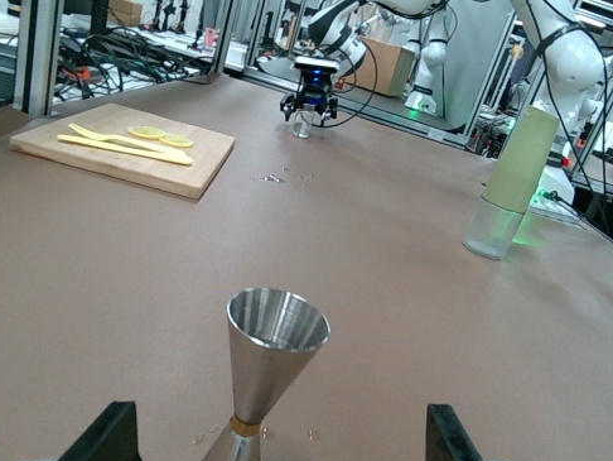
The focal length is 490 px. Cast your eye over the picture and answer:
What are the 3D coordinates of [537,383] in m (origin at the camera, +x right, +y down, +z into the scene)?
(0.221, 0.146, 0.460)

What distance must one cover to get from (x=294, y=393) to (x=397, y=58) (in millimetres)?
3308

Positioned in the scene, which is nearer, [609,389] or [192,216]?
[609,389]

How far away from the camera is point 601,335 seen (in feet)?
2.00

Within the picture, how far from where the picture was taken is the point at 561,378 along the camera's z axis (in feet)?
1.57

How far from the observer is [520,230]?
0.99m

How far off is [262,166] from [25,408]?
639mm

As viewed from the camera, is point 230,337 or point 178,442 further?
point 178,442

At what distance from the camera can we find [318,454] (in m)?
0.31

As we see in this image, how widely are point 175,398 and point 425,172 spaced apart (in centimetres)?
104.9

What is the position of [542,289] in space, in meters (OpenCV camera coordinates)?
(0.343, 0.086, 0.700)

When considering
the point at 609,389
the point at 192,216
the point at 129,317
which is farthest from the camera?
the point at 192,216

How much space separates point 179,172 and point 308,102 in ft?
2.21

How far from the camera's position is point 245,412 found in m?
0.23

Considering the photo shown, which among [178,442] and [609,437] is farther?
[609,437]

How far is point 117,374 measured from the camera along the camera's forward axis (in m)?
0.32

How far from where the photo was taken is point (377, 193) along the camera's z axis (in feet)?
3.04

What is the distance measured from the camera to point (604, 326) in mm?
641

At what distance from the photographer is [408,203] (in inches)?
36.31

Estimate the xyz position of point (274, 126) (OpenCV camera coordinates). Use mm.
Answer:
(-80, -258, 1222)

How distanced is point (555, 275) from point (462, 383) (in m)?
0.45

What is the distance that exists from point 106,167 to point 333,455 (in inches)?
18.29

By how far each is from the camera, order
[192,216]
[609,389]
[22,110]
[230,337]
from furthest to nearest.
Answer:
[22,110], [192,216], [609,389], [230,337]
